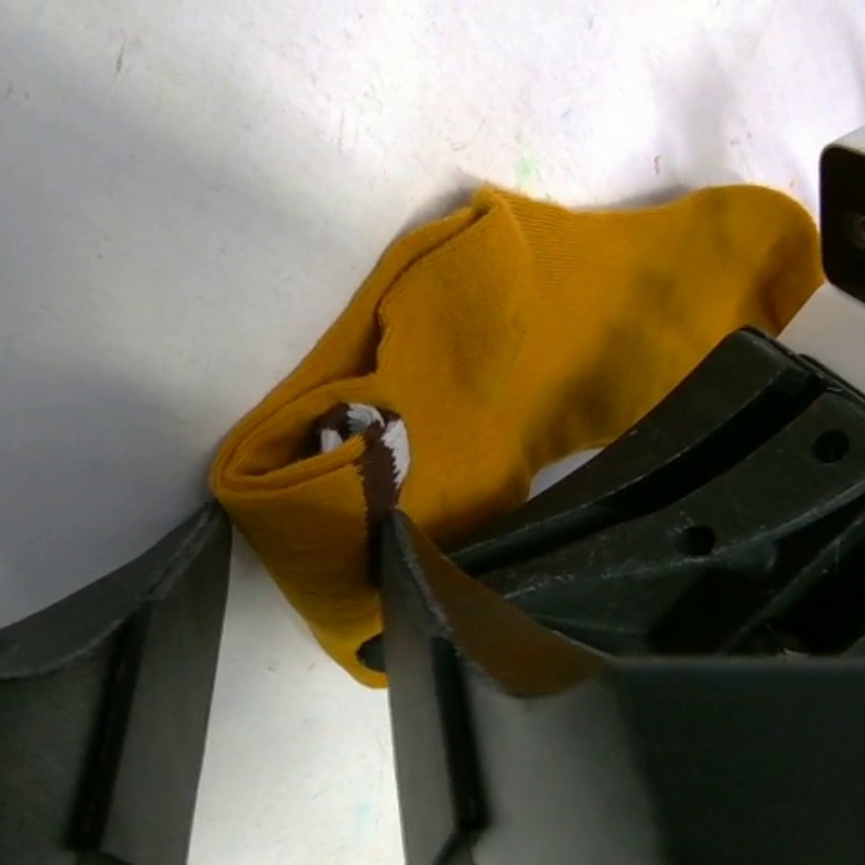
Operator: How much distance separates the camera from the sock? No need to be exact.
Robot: 181 millimetres
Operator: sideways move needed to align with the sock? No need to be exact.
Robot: 54 millimetres to the right
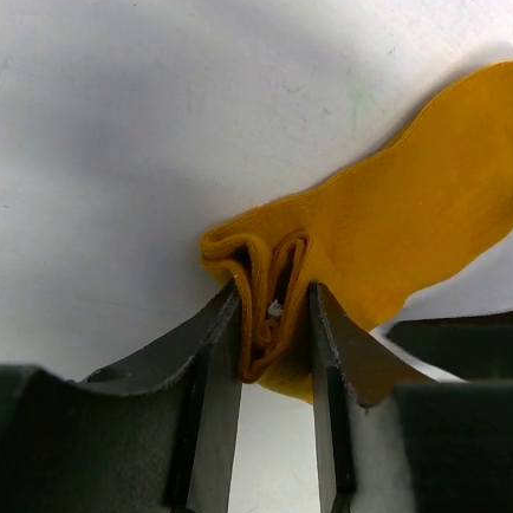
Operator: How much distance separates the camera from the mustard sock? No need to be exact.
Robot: 195 millimetres
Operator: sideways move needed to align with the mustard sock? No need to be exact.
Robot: 89 millimetres to the right
